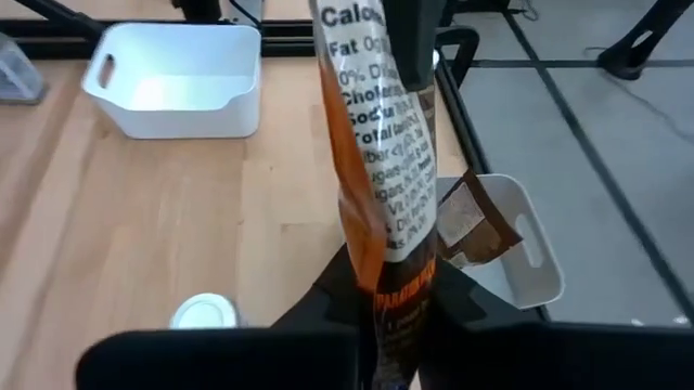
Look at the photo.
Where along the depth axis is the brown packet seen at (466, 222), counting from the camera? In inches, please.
13.2in
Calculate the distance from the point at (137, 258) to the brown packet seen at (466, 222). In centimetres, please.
34.6cm
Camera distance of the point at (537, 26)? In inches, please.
86.3in
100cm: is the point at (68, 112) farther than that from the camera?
no
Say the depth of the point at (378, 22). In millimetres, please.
62mm
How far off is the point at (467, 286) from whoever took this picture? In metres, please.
0.075m
